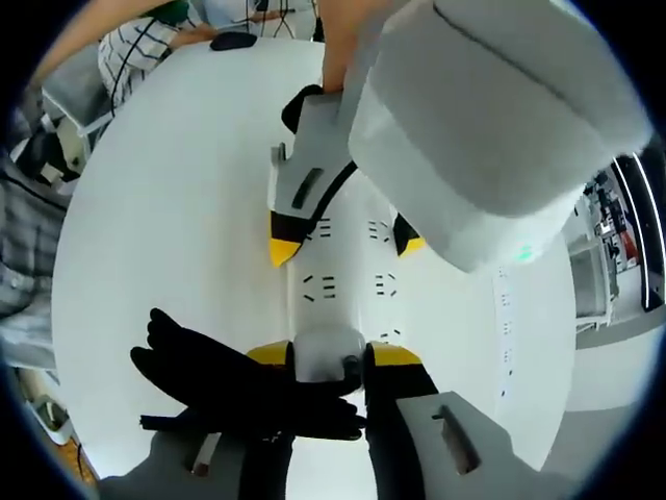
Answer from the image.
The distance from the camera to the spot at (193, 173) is 18 centimeters.
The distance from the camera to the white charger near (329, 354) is 10 centimeters.
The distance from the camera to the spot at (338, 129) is 7 centimeters.
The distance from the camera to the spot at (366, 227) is 18 centimeters.
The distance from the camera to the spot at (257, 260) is 17 centimeters.
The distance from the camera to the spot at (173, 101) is 19 centimeters.
